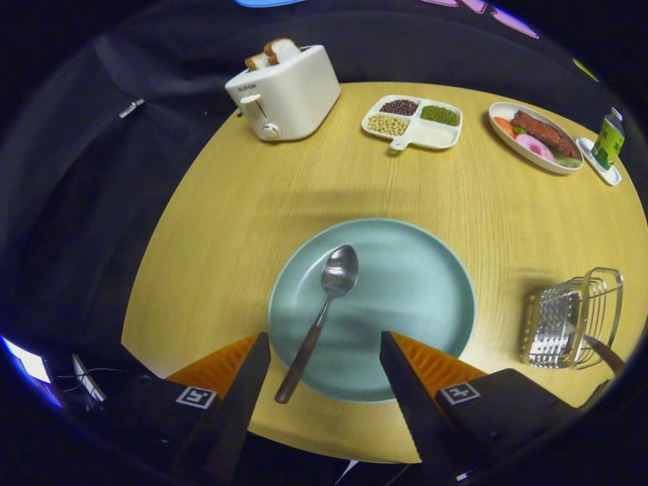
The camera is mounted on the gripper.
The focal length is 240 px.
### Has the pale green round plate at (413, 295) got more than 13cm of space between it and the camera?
Yes

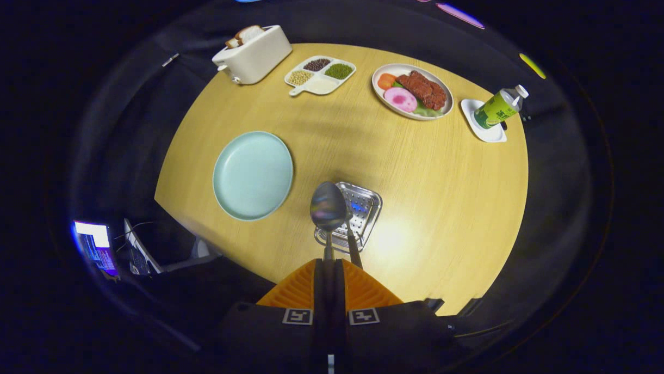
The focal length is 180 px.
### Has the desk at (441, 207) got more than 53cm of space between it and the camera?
No

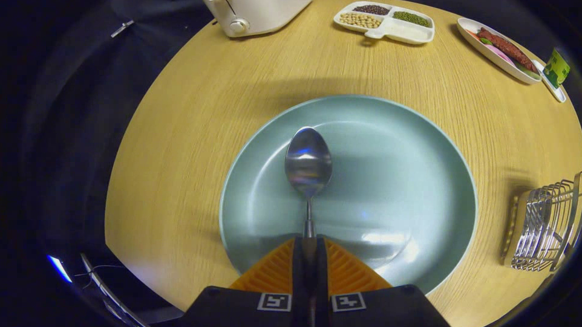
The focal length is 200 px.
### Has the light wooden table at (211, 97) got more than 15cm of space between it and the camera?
Yes

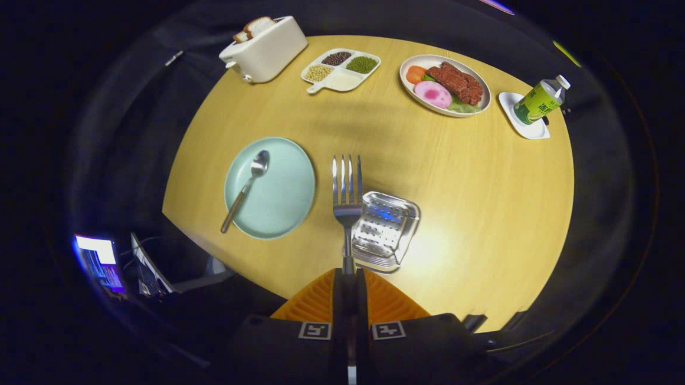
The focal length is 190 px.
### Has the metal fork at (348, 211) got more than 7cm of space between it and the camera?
Yes

